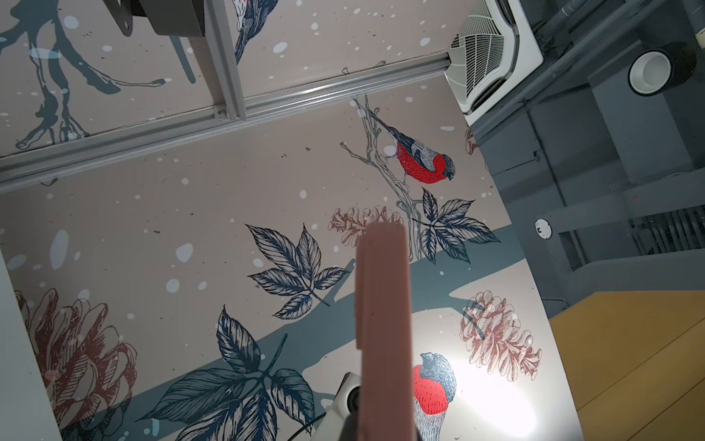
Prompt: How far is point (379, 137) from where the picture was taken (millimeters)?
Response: 784

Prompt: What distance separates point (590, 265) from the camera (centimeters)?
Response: 186.1

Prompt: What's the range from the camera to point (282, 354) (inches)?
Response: 25.8

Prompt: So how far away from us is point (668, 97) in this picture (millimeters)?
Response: 1537

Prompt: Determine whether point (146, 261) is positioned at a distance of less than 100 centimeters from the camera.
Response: yes

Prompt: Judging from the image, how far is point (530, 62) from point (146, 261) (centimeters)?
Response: 214.3

